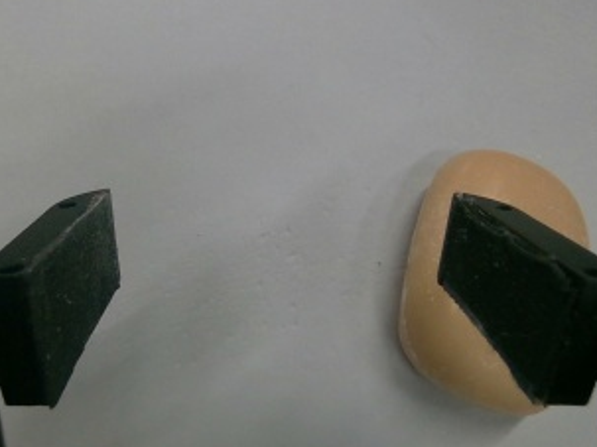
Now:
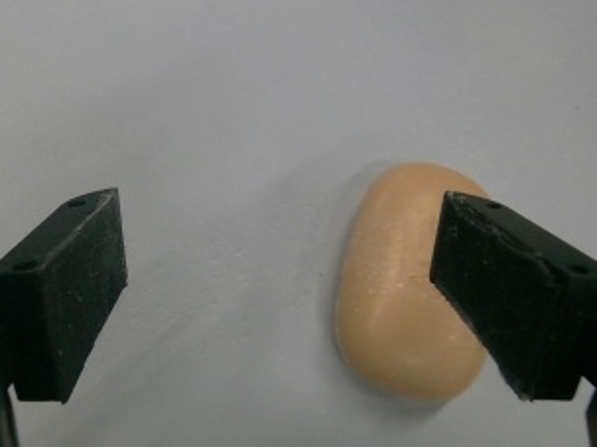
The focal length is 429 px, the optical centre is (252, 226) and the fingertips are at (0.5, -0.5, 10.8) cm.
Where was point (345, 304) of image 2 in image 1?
[414, 294]
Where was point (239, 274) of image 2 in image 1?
[288, 255]
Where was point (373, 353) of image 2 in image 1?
[449, 350]
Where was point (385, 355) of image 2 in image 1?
[463, 353]
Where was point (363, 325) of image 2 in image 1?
[438, 318]
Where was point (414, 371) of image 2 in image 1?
[496, 374]
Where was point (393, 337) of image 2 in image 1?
[469, 335]
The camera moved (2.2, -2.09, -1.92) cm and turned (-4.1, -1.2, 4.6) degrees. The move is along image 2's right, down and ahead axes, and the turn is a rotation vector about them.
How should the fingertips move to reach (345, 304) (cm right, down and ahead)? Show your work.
Match in image 1: (414, 294)
Lens distortion: small
Without the rotation = (414, 294) rotated by (4.1, 1.2, -4.6) degrees = (427, 250)
Shift in x = 427 - 345 = 82 px
Pixels from centre = 427 - 252 = 175 px
Depth = (focal length × move right - pixels from centre × move ahead) / shift = (429 × 2.2 - 175 × (-1.92)) / 82 = (943.8 - (-336)) / 82 = 1279.8 / 82 = 15.6 cm
Right of the camera = (x - centre x) × depth / focal length = (345 - 252) × 15.6 / 429 = 3.4 cm
Down from the camera = (y - centre y) × depth / focal length = (304 - 226) × 15.6 / 429 = 2.8 cm
From the fingertips = (right, down, depth) - fingertips = (3.4, 2.8, 15.6) - (0.5, -0.5, 10.8) = (2.9, 3.3, 4.8) cm
Would closing now pinch that exact spot? no
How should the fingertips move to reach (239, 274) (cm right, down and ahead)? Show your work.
Match in image 1: (288, 255)
Lens distortion: small
Without the rotation = (288, 255) rotated by (4.1, 1.2, -4.6) degrees = (298, 221)
Shift in x = 298 - 239 = 59 px
Pixels from centre = 298 - 252 = 46 px
Depth = (focal length × move right - pixels from centre × move ahead) / shift = (429 × 2.2 - 46 × (-1.92)) / 59 = (943.8 - (-88.32)) / 59 = 1032.12 / 59 = 17.5 cm
Right of the camera = (x - centre x) × depth / focal length = (239 - 252) × 17.5 / 429 = -0.5 cm
Down from the camera = (y - centre y) × depth / focal length = (274 - 226) × 17.5 / 429 = 2.0 cm
From the fingertips = (right, down, depth) - fingertips = (-0.5, 2.0, 17.5) - (0.5, -0.5, 10.8) = (-1.0, 2.5, 6.7) cm
Would closing now pinch that exact spot? no
